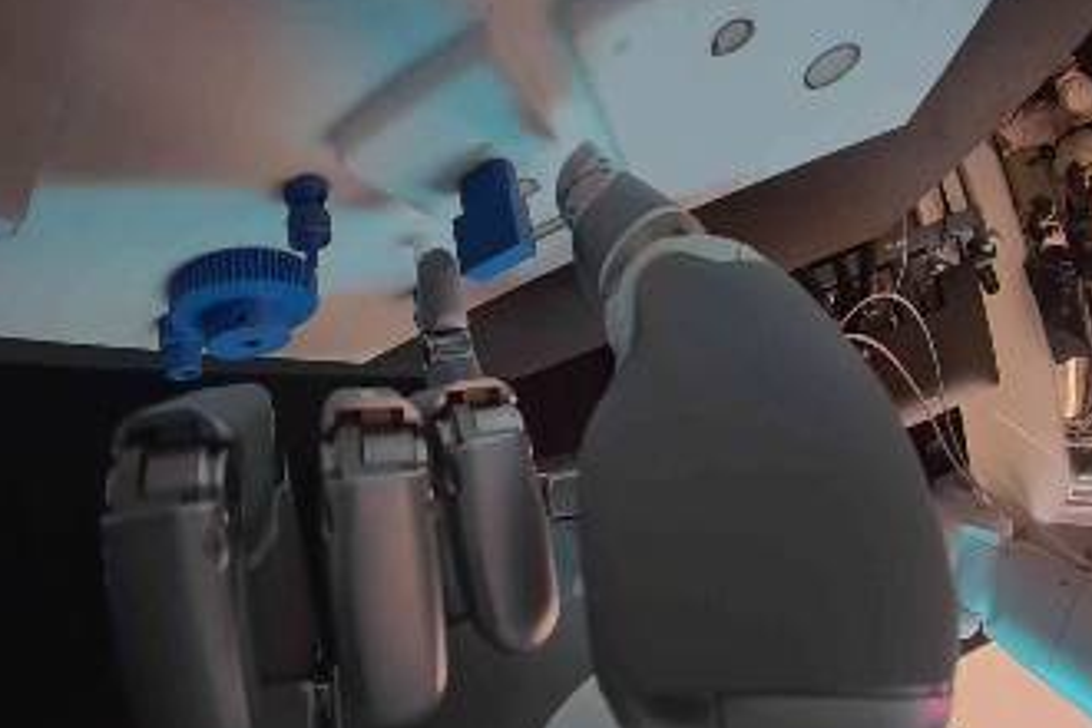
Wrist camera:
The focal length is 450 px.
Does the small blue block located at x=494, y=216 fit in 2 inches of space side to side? Yes
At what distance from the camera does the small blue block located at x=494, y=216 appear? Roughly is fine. 12 centimetres
